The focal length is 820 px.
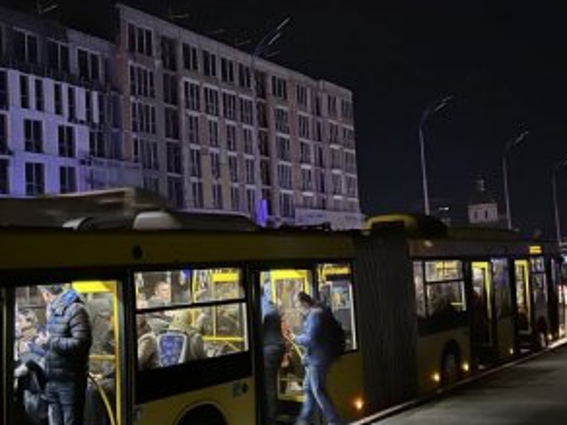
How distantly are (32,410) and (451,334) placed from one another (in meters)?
7.95

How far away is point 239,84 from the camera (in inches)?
2953

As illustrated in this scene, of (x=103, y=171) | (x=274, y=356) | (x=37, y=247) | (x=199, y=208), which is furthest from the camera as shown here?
(x=199, y=208)

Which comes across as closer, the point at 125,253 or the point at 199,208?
the point at 125,253

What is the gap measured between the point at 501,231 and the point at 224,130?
187 ft

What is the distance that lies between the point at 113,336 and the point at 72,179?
1967 inches

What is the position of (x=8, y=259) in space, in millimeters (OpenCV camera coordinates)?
(-2070, 351, 6093)

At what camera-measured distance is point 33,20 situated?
53889mm

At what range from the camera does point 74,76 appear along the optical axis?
56469mm

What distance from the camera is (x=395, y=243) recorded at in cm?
1211

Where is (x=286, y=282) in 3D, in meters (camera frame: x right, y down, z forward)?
(0.03, 0.88, 10.26)

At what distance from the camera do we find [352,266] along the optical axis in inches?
428

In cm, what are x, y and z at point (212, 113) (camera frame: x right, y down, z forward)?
(-614, -853, 7104)

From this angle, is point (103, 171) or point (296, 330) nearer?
point (296, 330)

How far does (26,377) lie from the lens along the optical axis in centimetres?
704

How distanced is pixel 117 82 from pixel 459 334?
5085 cm

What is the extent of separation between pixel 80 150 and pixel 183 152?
1204cm

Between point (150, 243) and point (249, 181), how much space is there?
225 ft

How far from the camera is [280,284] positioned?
1027cm

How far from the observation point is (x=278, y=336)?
31.6 feet

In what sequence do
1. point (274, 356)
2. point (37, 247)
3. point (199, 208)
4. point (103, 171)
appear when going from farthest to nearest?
point (199, 208)
point (103, 171)
point (274, 356)
point (37, 247)

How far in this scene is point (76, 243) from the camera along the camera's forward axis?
22.1 ft

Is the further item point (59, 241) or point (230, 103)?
point (230, 103)
